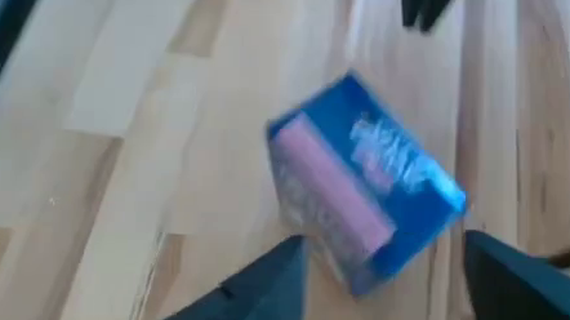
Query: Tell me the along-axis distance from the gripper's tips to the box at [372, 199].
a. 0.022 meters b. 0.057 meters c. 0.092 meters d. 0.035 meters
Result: d
